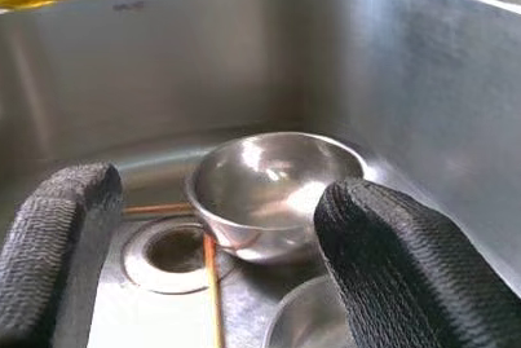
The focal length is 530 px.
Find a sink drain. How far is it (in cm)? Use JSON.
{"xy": [163, 258], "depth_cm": 48.5}
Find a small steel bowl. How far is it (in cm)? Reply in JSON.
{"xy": [255, 189], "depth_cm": 48.5}
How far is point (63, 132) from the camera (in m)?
0.546
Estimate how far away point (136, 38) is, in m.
0.539
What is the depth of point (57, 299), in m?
0.063
